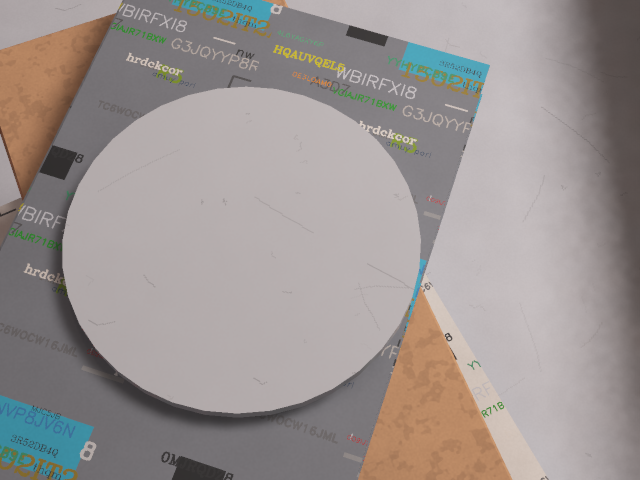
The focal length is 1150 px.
Query: Depth estimate for the coaster seen at (241, 251), please.
Result: around 32.4 centimeters
Query: depth from camera for the spot at (19, 110)
Result: around 36.8 centimeters
Query: From where this photo was taken, how far away is the spot at (18, 37)?
Result: around 51.2 centimeters
Query: For this photo, is the spot at (189, 84) or the spot at (411, 28) closer to the camera?
Result: the spot at (189, 84)
Query: does the spot at (266, 73) sit further than 17 centimeters away from the lens
Return a boolean.
Result: true
Query: the depth at the spot at (46, 13)?
Result: around 51.7 centimeters
Query: From where this photo was taken, how far away is the spot at (463, 338)?
Result: around 43.9 centimeters
